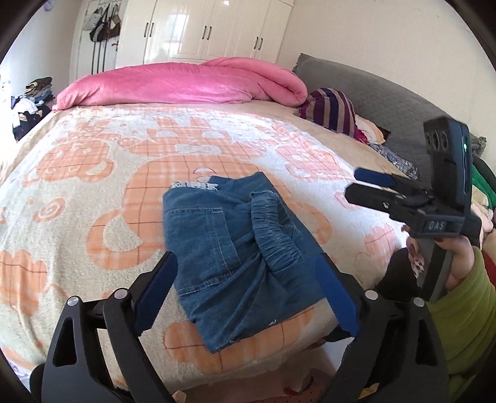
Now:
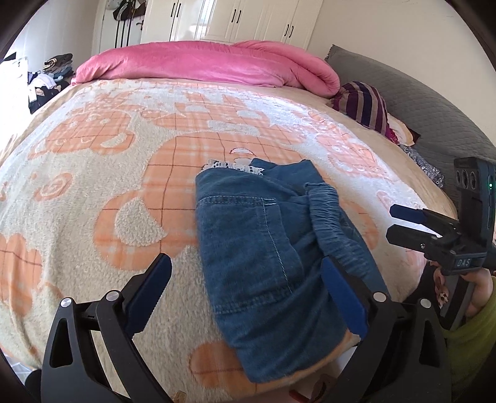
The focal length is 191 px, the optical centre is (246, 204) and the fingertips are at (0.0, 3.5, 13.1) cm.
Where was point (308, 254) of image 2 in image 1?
[249, 248]
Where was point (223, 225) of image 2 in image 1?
[181, 231]
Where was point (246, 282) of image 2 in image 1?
[198, 270]
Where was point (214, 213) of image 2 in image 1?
[175, 222]
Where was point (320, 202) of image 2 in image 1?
[259, 206]
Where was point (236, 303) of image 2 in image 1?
[192, 286]
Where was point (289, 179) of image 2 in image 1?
[240, 190]
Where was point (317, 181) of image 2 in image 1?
[263, 190]
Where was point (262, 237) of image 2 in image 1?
[210, 236]
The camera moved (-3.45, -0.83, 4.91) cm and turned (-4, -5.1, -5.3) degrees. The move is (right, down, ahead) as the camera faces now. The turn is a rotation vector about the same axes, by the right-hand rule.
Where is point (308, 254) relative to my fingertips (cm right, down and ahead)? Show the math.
In image 1: (249, 248)
Lens distortion: too large to triangulate
Depth by eye ≈ 13.6 cm
Right of the camera ≈ 4.7 cm
Down from the camera ≈ 3.8 cm
From the fingertips = (right, down, depth) - fingertips = (4.7, 3.8, 13.6) - (0.0, 3.5, 13.1) = (4.7, 0.3, 0.5) cm
Between the fingers? maybe
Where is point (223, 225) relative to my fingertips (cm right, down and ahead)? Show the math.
In image 1: (181, 231)
Lens distortion: too large to triangulate
Depth by eye ≈ 14.9 cm
Right of the camera = (x - centre x) · depth / focal length = (223 - 246) · 14.9 / 191 = -1.8 cm
Down from the camera = (y - centre y) · depth / focal length = (225 - 204) · 14.9 / 191 = 1.6 cm
From the fingertips = (right, down, depth) - fingertips = (-1.8, 1.6, 14.9) - (0.0, 3.5, 13.1) = (-1.8, -1.9, 1.8) cm
Between the fingers? no
